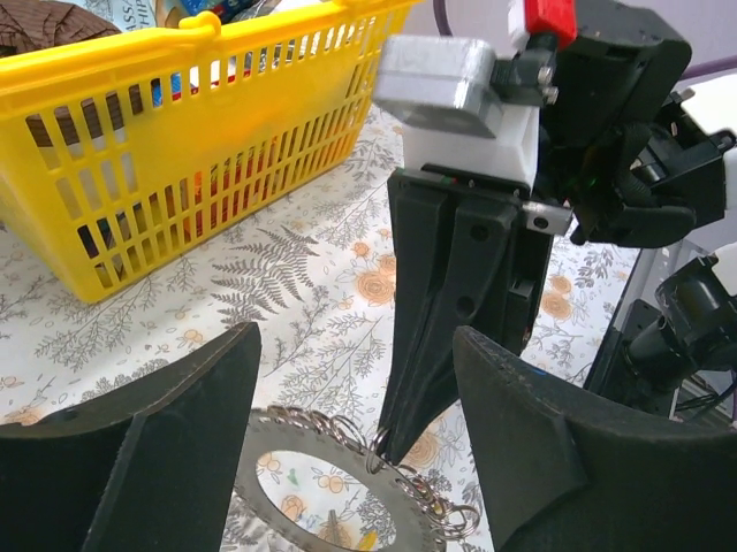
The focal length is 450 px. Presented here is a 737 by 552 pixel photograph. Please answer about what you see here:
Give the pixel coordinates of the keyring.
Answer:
[267, 428]

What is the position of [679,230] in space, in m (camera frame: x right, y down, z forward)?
(0.184, -0.029, 0.256)

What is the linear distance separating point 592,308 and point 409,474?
1.407 ft

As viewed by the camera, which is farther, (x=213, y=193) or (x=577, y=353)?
(x=577, y=353)

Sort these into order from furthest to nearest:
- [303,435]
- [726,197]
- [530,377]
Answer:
[726,197] > [303,435] > [530,377]

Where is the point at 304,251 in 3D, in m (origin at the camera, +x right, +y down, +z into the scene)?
(-0.061, -0.032, 0.505)

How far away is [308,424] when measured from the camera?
0.645ft

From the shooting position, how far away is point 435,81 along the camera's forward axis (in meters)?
0.152

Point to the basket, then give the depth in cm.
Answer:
[173,150], 34.6 cm

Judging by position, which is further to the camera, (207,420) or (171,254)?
(171,254)

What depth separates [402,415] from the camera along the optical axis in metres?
0.202

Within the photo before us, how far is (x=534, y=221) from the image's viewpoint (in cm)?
18.6

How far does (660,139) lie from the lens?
0.845ft

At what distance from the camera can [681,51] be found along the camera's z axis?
20.1cm

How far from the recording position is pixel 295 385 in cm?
40.2

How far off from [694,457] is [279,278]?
1.461ft

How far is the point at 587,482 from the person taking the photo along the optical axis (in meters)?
0.062

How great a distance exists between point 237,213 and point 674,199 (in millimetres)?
389
